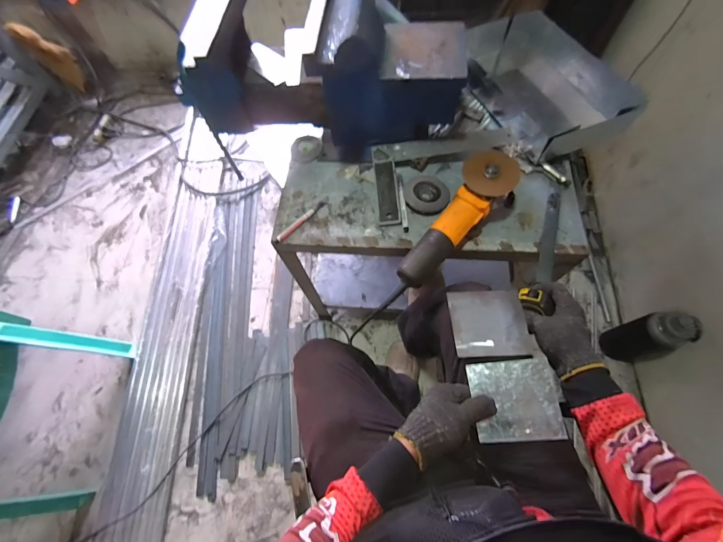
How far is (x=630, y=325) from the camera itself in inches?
39.29

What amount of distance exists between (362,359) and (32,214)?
1.616 meters

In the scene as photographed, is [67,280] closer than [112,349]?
No

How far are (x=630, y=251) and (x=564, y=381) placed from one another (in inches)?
32.36

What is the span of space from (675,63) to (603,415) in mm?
1291

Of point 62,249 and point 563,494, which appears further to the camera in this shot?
point 62,249

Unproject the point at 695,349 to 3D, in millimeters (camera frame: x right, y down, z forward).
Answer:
(845, 199, 840)

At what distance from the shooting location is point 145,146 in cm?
152.4

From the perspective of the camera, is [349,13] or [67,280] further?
[67,280]

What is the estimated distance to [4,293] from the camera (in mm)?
1247

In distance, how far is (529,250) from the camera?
0.625 m

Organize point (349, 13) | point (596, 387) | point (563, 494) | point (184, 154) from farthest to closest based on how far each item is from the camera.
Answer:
1. point (184, 154)
2. point (349, 13)
3. point (596, 387)
4. point (563, 494)

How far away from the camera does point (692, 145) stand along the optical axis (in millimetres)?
959

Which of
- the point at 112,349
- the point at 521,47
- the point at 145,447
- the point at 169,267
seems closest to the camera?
the point at 521,47

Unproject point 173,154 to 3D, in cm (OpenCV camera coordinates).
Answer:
(-84.8, -52.3, 149.5)

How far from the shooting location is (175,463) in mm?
995

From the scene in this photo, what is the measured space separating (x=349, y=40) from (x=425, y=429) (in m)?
0.594

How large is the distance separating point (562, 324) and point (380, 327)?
0.687 m

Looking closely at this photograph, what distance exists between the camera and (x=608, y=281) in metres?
1.133

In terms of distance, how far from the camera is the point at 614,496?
1.347 feet

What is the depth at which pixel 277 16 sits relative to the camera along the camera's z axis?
1409 mm

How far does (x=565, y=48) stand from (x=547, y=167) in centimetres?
33.4

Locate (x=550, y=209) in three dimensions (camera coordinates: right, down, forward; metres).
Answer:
(0.374, -0.122, 0.656)
